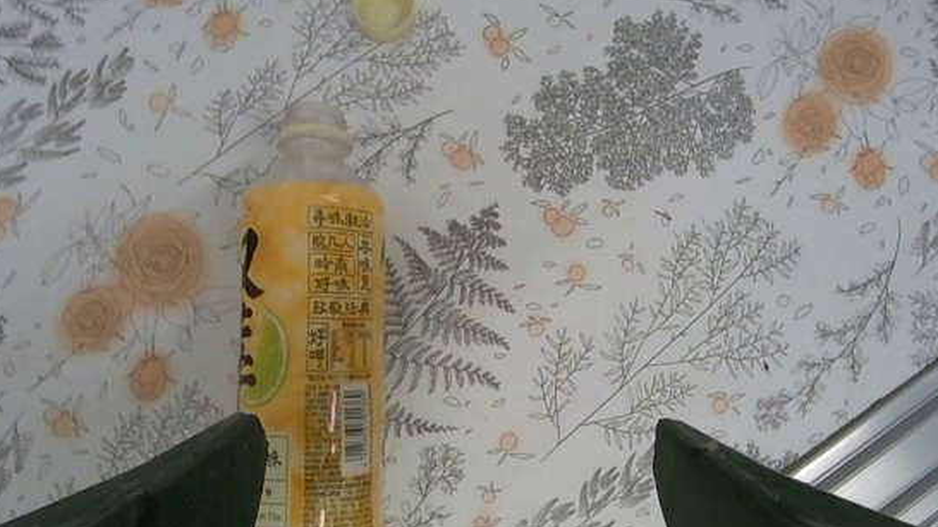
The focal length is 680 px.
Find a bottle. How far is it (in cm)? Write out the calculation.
Position in the image: (313, 222)
Opposite edges: (241, 359), (382, 359)
Span in the image = 382 − 241 = 141 px
Real span ≈ 5.6 cm
Distance from the camera = focal length × real span ÷ span in the image = 680 × 5.6 ÷ 141 = 27.0 cm
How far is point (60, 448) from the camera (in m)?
0.314
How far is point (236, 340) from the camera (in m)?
0.321
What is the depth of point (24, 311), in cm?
31.6
